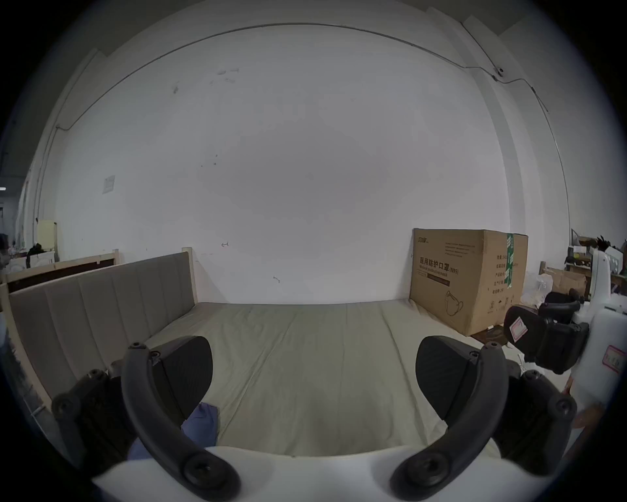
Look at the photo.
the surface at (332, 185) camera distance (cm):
110
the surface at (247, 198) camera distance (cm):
107
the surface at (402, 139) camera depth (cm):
108
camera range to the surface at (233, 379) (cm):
46
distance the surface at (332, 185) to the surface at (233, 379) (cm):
110
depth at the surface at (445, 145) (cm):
110
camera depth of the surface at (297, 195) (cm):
109
